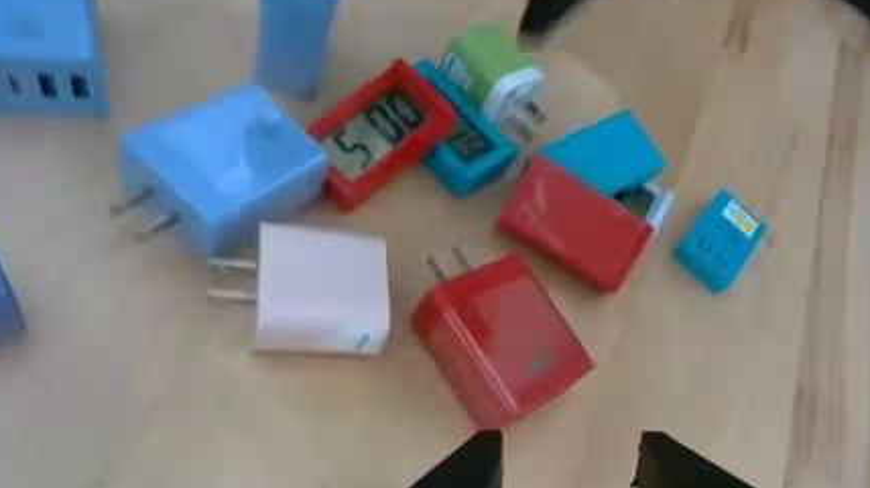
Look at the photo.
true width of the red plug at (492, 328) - 0.048 m
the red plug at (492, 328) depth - 0.238 m
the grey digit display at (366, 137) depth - 0.269 m
